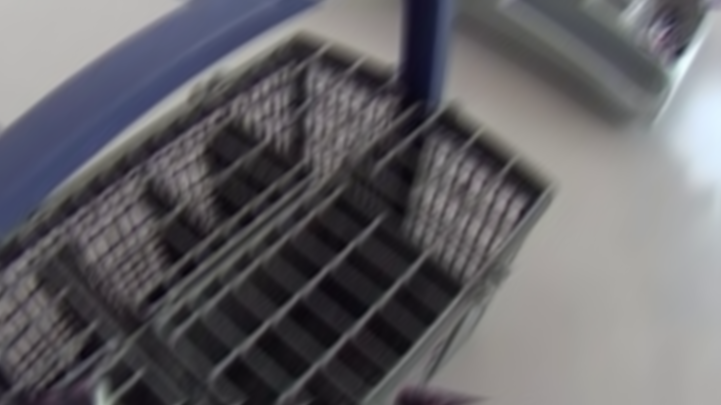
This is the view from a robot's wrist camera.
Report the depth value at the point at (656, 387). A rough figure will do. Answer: 318 mm
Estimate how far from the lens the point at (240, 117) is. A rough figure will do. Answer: 247 mm
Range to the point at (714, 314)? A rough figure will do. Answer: 355 mm
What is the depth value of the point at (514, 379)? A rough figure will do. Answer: 314 mm
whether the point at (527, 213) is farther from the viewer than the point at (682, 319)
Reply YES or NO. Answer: NO
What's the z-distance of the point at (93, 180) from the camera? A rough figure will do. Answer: 223 mm
